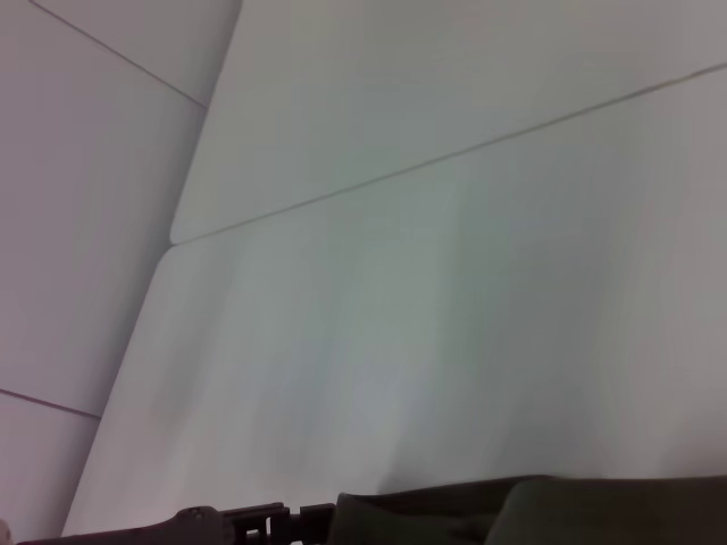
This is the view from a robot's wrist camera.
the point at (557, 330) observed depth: 330 mm
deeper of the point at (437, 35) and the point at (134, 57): The point at (134, 57)
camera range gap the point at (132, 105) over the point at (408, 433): 416 mm
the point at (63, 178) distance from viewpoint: 739 mm
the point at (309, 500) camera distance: 419 mm
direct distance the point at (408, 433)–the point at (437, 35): 295 mm
